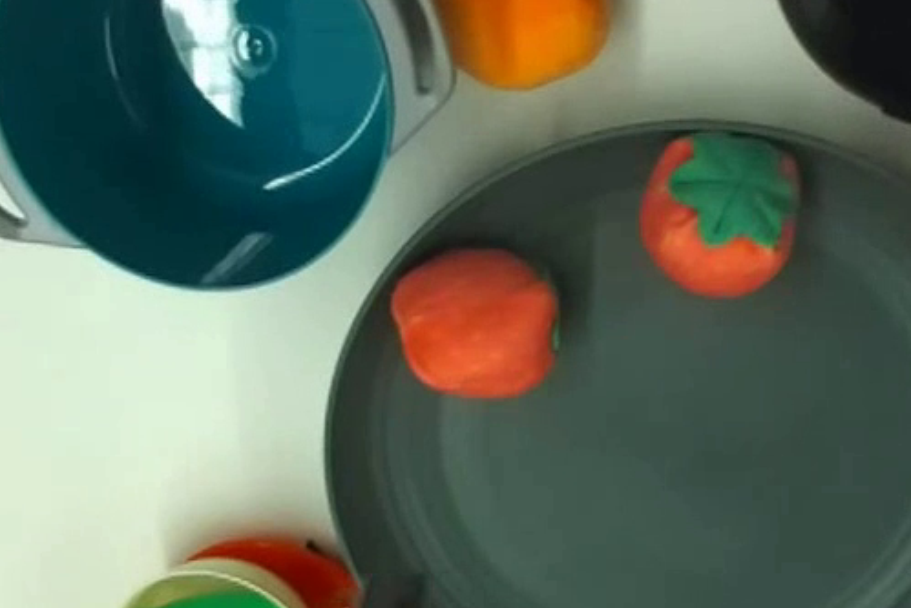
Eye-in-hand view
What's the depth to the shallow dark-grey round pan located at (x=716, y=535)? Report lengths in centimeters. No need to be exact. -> 51 centimeters.
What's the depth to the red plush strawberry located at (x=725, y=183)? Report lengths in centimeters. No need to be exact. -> 40 centimeters.
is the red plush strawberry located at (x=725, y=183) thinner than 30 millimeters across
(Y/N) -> N.
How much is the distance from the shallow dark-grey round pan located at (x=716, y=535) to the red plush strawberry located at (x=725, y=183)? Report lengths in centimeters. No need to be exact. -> 15 centimeters.
